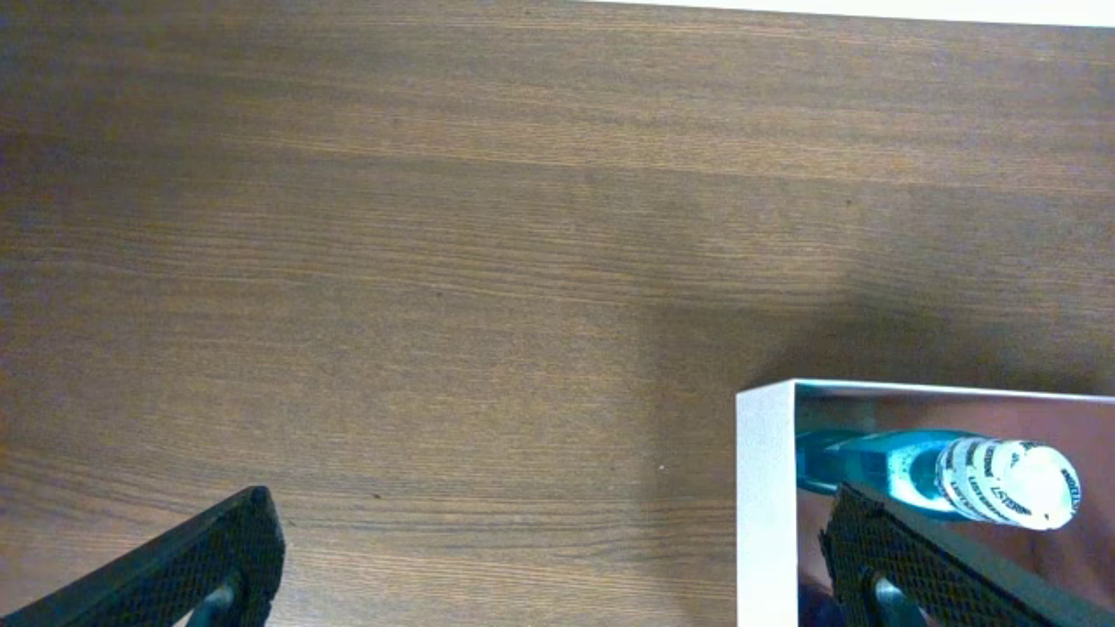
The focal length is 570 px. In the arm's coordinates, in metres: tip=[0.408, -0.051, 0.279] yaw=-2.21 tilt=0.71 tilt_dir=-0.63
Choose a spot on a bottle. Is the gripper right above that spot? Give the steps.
Bottle: at (962, 476)
Where the gripper would land: (559, 475)
Error right in the picture ≈ 0.163 m
Error up in the picture ≈ 0.004 m
Picture right, in the arm's axes = (cos(yaw), sin(yaw)) = (cos(-2.21), sin(-2.21)) = (-0.597, -0.803)
Picture up, in the arm's axes = (-sin(yaw), cos(yaw)) = (0.803, -0.597)
Move = error right × picture right + error up × picture up = 0.163 × (-0.597, -0.803) + 0.004 × (0.803, -0.597) = (-0.094, -0.133) m
Goal = tip + move = (0.408, -0.051) + (-0.094, -0.133) = (0.314, -0.184) m
Distance to move = √((-0.094)² + (-0.133)²) = 0.163 m
Lined up (within 0.02 m)? 0.163 ≥ 0.02, so no
